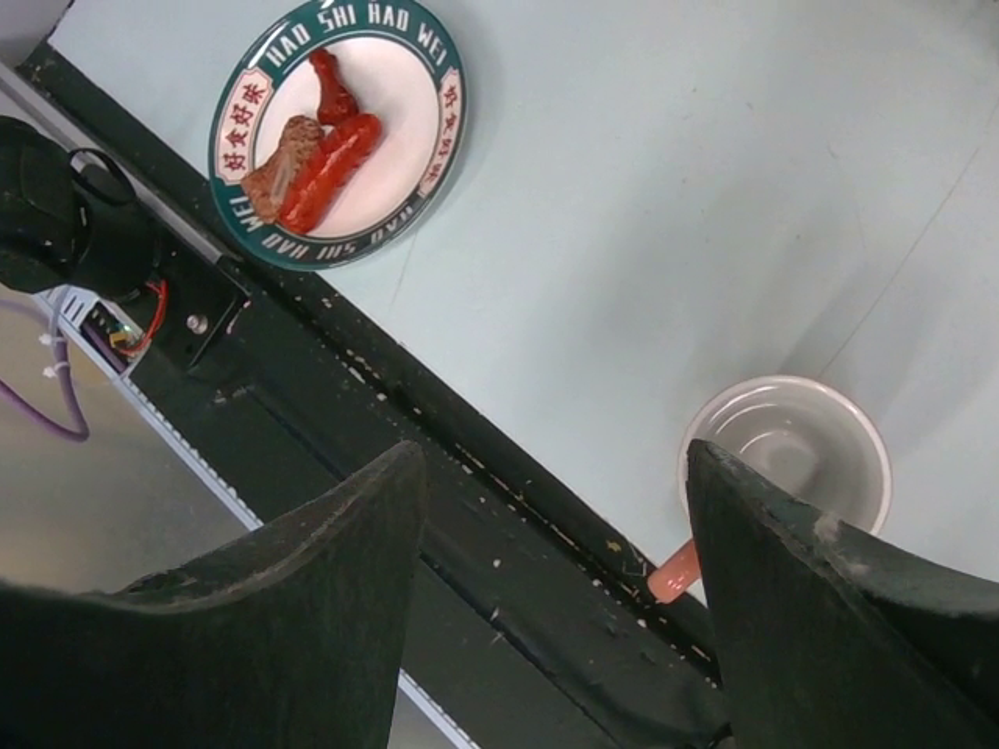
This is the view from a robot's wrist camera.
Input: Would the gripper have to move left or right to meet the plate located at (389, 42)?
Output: Left.
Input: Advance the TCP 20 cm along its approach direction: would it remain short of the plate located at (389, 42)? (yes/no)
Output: Yes.
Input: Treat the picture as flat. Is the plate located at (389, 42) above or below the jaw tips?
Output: Above.
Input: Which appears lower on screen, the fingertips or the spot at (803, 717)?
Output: The spot at (803, 717).
